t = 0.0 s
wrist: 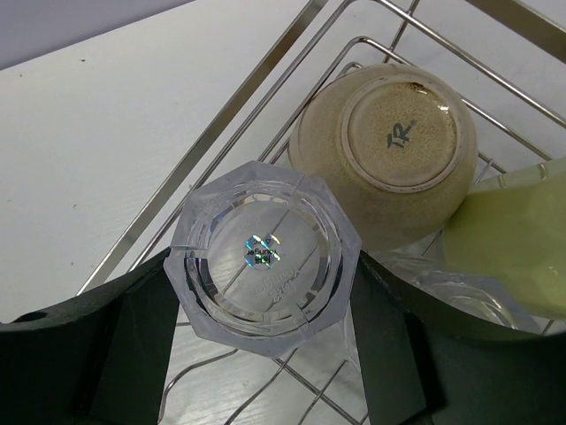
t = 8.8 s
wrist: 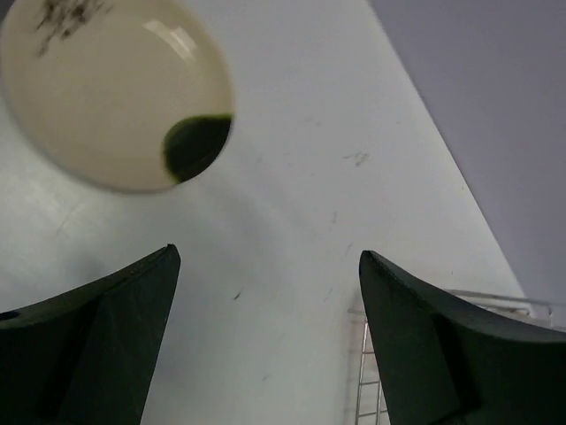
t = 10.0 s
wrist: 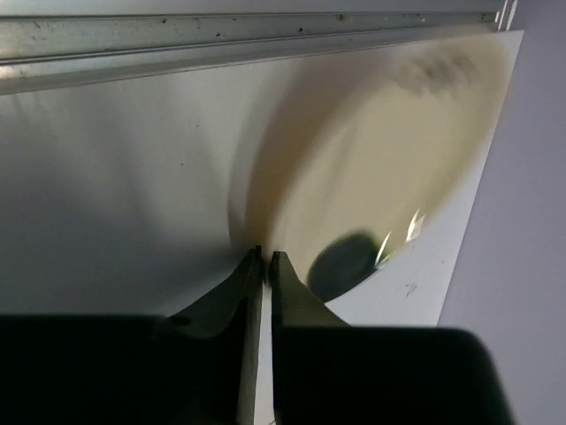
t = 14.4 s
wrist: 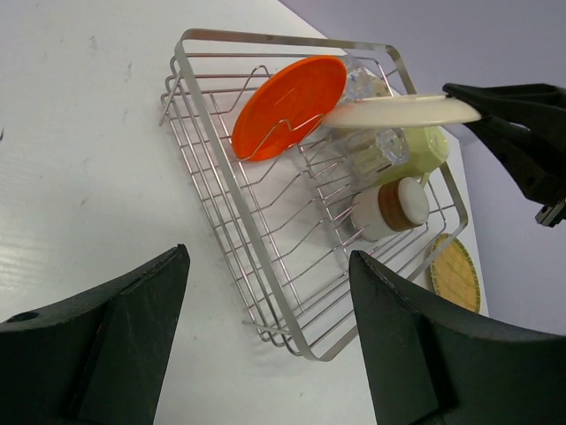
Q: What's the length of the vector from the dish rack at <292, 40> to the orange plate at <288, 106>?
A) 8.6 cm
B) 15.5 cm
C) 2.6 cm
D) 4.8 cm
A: A
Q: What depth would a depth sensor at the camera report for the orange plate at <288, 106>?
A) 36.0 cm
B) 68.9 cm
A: A
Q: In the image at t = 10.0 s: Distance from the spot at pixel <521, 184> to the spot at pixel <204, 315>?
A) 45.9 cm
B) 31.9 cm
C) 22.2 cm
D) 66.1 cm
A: A
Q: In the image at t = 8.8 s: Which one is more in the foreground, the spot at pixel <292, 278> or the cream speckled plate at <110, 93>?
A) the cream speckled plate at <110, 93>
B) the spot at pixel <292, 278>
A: A
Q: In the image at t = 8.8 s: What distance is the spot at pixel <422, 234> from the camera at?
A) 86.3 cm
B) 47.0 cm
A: B
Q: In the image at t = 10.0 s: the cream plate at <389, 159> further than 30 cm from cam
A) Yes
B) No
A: B
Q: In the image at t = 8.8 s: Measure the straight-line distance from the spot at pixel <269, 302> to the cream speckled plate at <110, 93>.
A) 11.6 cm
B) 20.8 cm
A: B
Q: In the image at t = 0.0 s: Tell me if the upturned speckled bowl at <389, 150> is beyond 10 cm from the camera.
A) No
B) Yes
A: B
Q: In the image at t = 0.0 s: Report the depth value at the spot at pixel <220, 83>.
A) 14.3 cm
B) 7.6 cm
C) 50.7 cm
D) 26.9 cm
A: D
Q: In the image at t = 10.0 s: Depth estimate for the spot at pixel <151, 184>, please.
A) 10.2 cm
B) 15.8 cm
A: A
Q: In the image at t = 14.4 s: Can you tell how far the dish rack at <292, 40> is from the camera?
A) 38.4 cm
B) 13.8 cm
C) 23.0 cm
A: A
